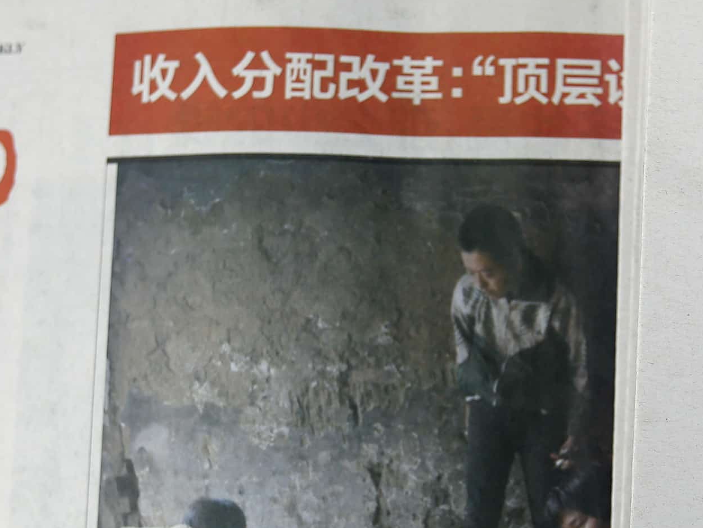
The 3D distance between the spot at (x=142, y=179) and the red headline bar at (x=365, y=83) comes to 7.3 centimeters.
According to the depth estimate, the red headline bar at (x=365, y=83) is 43.4 centimeters from the camera.
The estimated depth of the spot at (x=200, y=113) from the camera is 43.3 centimeters.
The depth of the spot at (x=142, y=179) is 43.4 centimeters.
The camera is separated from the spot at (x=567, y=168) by 43.3 centimeters.
